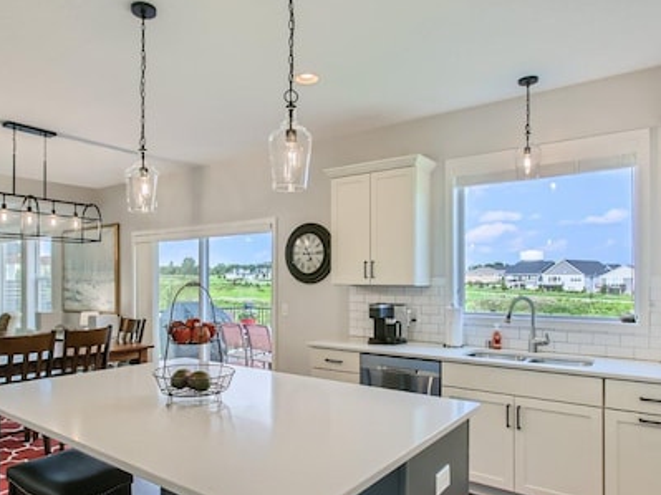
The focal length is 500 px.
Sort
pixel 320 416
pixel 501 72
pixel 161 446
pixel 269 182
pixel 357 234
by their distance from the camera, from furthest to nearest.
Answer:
pixel 269 182
pixel 357 234
pixel 501 72
pixel 320 416
pixel 161 446

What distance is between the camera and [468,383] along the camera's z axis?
3.20 meters

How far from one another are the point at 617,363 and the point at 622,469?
0.65 metres

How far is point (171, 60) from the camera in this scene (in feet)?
9.64

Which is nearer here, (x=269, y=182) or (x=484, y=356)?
(x=484, y=356)

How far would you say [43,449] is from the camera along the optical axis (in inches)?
146

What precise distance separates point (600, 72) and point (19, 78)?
3623 millimetres

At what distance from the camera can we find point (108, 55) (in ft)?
9.28

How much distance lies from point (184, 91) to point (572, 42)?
236cm

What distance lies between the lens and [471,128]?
3.89m

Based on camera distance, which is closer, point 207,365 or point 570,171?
point 207,365

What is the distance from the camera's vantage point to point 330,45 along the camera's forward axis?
111 inches

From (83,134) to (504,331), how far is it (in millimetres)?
3845

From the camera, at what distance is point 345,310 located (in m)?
4.38

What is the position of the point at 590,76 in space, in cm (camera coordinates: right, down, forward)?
(162, -106, 337)

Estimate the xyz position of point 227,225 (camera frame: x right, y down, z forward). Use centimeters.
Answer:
(-111, -22, 528)

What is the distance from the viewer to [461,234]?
156 inches

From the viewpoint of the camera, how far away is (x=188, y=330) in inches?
77.9

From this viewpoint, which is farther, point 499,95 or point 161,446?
point 499,95

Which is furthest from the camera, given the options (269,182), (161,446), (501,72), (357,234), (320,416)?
(269,182)

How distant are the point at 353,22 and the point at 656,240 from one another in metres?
2.26

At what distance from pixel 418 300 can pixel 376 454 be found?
2.71m

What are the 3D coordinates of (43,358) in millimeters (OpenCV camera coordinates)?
(-2349, 908, 3847)
